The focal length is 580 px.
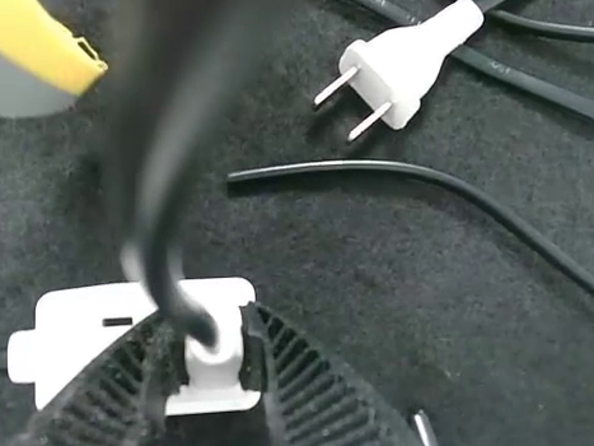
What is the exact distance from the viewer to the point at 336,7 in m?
0.16

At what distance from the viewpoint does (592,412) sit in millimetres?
151

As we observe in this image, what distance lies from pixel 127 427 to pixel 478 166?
0.11 meters

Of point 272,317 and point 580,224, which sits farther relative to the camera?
point 580,224

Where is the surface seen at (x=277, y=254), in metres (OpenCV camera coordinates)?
(-0.005, 0.008, 0.149)

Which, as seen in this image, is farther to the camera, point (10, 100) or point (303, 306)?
point (303, 306)

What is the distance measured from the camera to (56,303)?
0.12 meters

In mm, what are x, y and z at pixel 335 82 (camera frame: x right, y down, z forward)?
(10, -36, 150)

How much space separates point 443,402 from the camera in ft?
0.48

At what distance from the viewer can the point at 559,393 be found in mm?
151

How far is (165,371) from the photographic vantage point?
0.11 m

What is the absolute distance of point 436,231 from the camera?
155 mm

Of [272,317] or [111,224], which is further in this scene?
[111,224]

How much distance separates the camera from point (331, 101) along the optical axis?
0.16m

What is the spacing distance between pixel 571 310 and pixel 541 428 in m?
0.03

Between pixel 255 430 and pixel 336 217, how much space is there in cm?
5.7

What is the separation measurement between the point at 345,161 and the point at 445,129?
0.03m

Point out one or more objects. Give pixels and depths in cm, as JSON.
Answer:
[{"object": "loose two-prong plug", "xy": [403, 66], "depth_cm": 14.8}, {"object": "white outlet socket block", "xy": [97, 333], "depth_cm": 12.0}, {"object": "white plug", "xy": [213, 359], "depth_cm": 11.8}]
